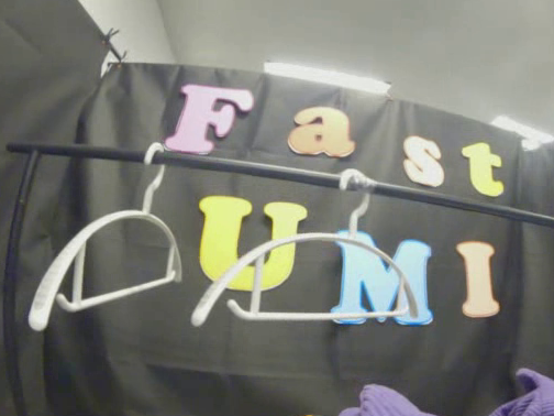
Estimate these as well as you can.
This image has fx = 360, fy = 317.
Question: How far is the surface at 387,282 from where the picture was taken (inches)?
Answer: Approx. 39 in

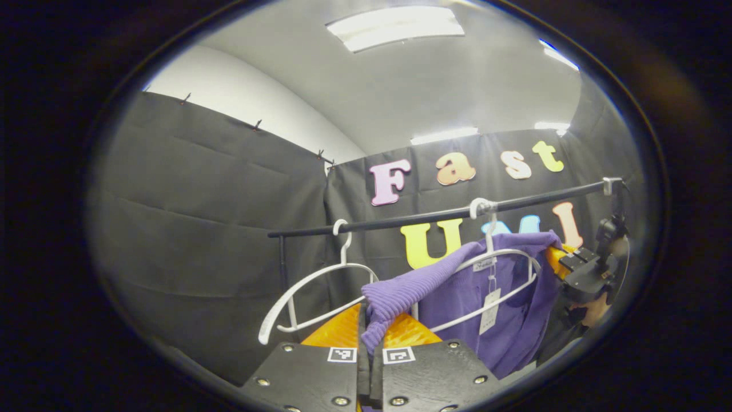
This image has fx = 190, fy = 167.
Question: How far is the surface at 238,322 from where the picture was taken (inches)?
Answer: Approx. 22 in

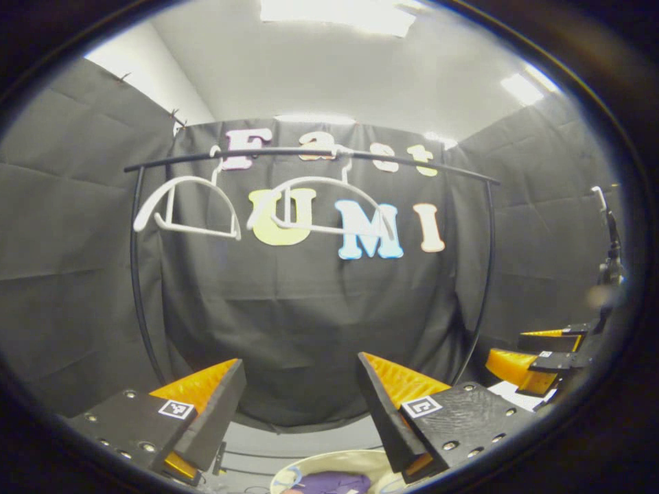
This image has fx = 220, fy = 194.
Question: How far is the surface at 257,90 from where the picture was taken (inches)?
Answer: Approx. 76 in

